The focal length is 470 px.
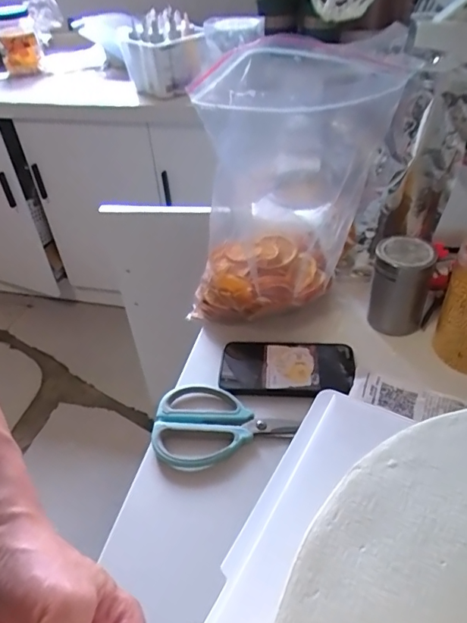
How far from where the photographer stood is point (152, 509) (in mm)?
440

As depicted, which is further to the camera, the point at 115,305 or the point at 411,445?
the point at 115,305

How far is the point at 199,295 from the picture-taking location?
1.976 ft

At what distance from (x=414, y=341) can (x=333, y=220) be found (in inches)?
7.03

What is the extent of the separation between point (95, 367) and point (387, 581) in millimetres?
1766

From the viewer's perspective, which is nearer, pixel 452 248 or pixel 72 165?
pixel 452 248

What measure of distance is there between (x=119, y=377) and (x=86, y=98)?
3.220 ft

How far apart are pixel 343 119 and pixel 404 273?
0.187 meters

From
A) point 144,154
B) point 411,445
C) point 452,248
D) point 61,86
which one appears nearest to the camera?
point 411,445

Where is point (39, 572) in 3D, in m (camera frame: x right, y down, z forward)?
(-0.100, 0.135, 0.243)

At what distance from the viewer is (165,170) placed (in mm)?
1360

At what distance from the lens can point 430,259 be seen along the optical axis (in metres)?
0.513

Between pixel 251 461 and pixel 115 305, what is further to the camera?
pixel 115 305

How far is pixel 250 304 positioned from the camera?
1.796ft

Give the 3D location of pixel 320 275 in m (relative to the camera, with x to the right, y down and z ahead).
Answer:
(0.103, -0.043, 0.562)

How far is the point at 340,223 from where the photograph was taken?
22.82 inches

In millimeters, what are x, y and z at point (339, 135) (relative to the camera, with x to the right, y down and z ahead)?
(126, -211, 564)

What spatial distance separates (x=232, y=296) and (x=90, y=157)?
961 millimetres

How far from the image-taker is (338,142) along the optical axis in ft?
1.876

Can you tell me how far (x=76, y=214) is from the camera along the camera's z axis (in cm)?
146.3

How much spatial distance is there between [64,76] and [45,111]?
13.08 inches

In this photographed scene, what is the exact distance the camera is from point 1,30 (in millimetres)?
1462

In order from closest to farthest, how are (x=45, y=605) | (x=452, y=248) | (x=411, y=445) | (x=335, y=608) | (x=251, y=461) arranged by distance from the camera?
(x=335, y=608)
(x=411, y=445)
(x=45, y=605)
(x=251, y=461)
(x=452, y=248)
